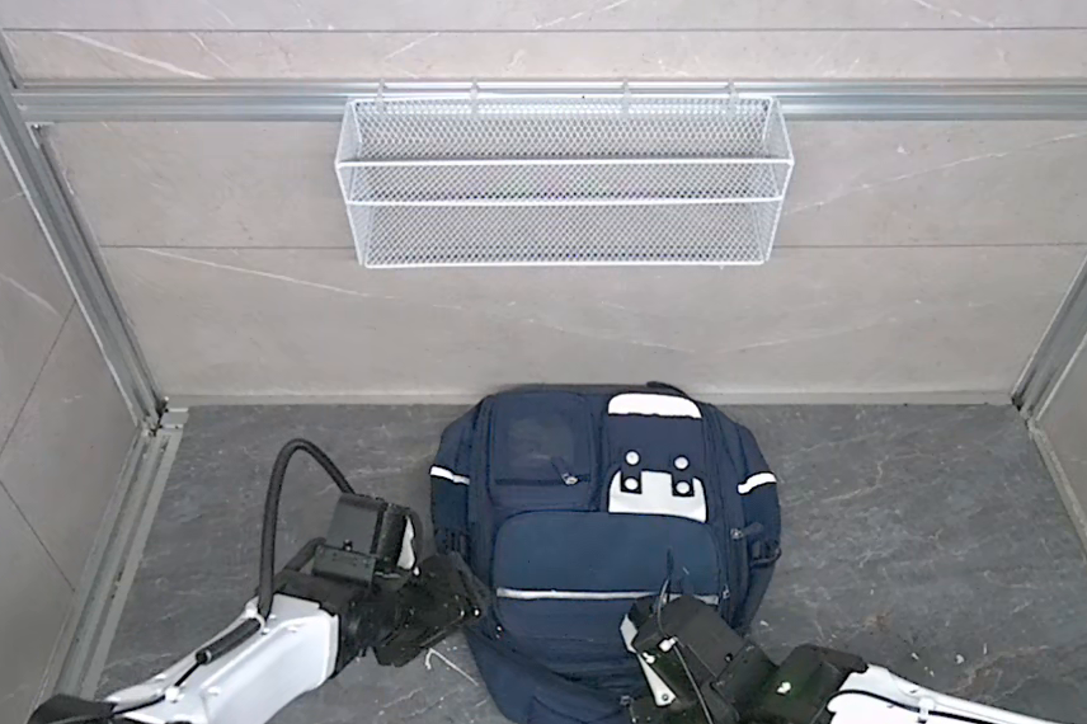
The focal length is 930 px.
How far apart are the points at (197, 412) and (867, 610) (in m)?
0.887
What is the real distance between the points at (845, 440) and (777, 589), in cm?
27.1
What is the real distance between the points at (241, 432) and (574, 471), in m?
0.458
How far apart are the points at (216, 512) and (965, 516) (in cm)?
90.8
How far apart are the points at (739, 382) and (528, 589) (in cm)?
47.1
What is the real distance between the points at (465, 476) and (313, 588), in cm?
41.8
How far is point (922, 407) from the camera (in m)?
1.236
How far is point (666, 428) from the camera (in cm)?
112.0
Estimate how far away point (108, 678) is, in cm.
97.9
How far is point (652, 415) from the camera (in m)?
1.122
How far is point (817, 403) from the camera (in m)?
1.236
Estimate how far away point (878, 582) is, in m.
1.058
